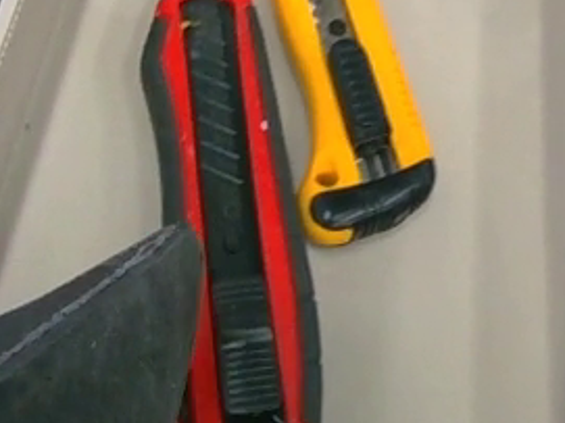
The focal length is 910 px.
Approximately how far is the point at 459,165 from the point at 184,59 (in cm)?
8.1

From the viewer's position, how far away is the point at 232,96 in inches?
9.38

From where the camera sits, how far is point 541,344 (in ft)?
0.771

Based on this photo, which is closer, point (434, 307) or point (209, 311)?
point (209, 311)

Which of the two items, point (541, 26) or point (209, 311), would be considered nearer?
point (209, 311)

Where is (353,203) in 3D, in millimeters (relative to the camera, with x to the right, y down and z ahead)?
(18, -2, 231)

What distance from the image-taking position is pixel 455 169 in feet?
0.833

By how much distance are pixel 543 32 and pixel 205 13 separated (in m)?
0.108

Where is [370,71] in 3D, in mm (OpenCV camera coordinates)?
(24, -38, 242)

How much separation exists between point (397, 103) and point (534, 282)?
0.062 metres

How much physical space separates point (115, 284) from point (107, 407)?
0.58 inches

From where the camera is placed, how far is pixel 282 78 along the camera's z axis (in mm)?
257

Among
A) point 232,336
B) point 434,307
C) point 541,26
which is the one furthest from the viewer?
point 541,26

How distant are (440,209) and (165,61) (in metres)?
0.082

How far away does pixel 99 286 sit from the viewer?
0.119 metres

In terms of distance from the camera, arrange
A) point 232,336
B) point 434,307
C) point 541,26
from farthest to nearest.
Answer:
point 541,26, point 434,307, point 232,336

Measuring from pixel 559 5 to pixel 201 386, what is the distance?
0.171 meters

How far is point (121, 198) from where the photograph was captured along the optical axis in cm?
23.8

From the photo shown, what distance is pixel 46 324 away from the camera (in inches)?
4.23

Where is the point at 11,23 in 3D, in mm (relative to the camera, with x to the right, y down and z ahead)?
(-56, -41, 206)

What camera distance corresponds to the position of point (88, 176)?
23.9 centimetres

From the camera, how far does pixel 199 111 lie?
0.234 m
